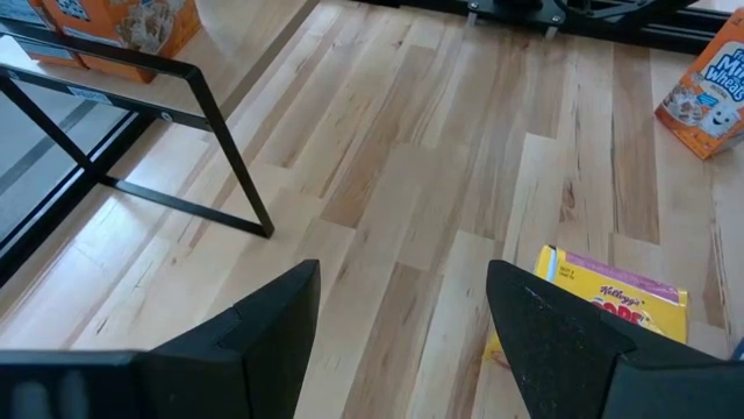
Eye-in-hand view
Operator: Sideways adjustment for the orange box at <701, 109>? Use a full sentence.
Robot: Measured sideways from the fingers, the position of the orange box at <701, 109> is 317 millimetres to the right.
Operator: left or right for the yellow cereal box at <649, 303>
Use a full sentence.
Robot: For alignment with the yellow cereal box at <649, 303>, the direction of travel is right.
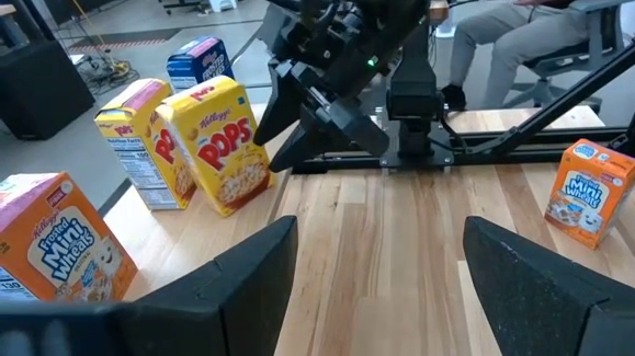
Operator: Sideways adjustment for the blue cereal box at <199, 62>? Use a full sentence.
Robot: Measured sideways from the fingers, the position of the blue cereal box at <199, 62> is 199 millimetres to the left.
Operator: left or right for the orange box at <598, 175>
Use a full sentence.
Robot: For alignment with the orange box at <598, 175>, the direction of travel is right.
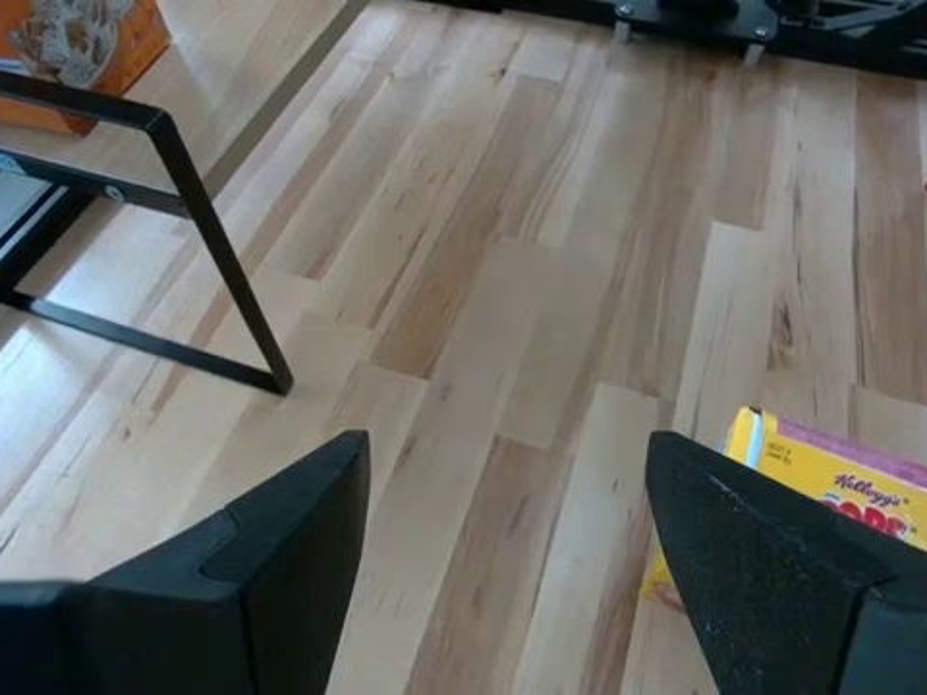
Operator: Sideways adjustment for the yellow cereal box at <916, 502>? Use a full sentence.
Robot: Measured sideways from the fingers, the position of the yellow cereal box at <916, 502> is 124 millimetres to the right.
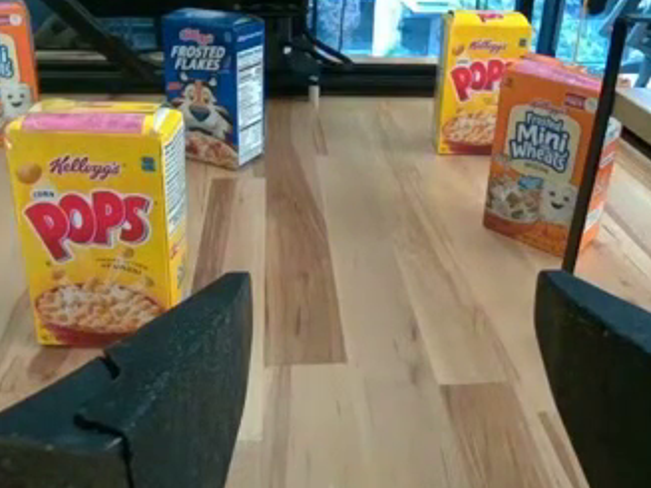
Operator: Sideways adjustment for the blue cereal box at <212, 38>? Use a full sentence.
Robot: Measured sideways from the fingers, the position of the blue cereal box at <212, 38> is 114 millimetres to the left.
